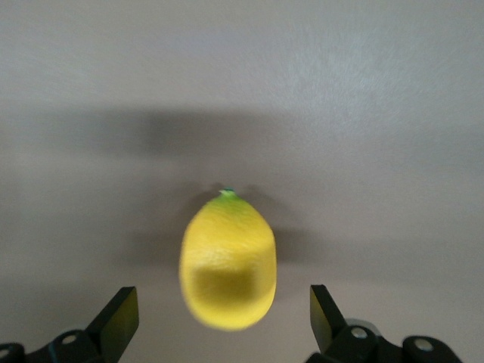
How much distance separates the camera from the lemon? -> It's roughly 168 mm from the lens.
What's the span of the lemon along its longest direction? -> Around 93 mm, longest side.
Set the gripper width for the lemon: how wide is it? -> Just about 59 mm.
